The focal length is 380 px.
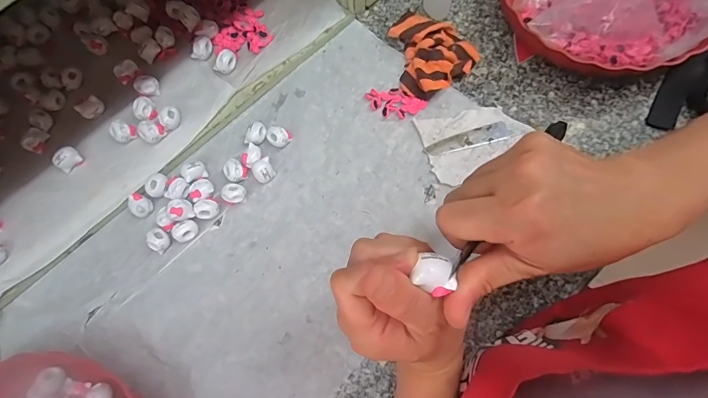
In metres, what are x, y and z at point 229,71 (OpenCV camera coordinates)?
(-0.142, -0.145, 0.436)

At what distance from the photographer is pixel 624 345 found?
0.20 meters

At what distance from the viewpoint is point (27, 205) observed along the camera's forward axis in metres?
0.40

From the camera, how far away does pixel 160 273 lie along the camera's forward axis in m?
0.39

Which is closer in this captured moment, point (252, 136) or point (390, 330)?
point (390, 330)

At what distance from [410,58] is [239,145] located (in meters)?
0.22

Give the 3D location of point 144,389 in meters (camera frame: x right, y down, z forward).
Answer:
(-0.203, 0.184, 0.357)

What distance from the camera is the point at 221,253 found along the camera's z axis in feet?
1.31

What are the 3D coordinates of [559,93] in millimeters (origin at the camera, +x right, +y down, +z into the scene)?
(233, -119, 451)

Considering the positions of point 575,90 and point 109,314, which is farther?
point 575,90

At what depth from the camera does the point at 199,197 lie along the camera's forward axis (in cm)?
40.2

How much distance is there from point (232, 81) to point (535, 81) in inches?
13.72

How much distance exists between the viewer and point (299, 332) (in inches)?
14.74

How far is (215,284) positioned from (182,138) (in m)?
0.17

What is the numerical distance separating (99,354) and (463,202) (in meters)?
0.38

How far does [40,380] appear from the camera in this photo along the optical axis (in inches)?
13.18

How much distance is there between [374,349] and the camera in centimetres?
20.2

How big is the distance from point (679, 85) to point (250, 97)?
0.48 meters

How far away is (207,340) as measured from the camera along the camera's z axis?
14.72 inches

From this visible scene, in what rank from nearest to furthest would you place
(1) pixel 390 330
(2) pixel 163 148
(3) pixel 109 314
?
(1) pixel 390 330 < (3) pixel 109 314 < (2) pixel 163 148

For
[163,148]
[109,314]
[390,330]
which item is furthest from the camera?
[163,148]

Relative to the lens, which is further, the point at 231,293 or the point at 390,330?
the point at 231,293

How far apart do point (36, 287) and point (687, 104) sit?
0.73 meters
